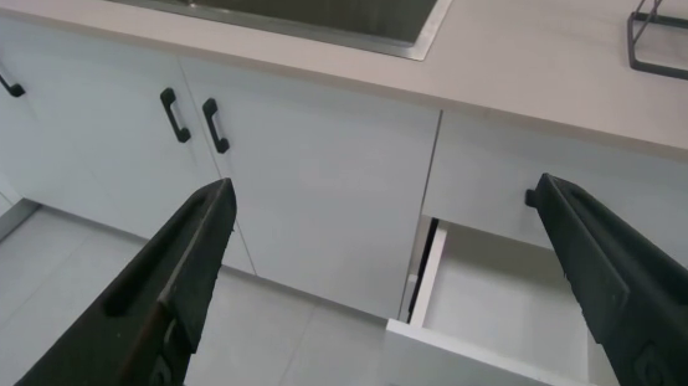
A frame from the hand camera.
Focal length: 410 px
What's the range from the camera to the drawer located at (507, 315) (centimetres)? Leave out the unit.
74.1
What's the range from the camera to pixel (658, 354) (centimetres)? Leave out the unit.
7.7
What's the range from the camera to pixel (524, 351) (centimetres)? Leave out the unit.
69.9
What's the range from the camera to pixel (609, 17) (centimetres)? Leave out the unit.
64.6
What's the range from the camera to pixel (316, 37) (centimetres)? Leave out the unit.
57.5
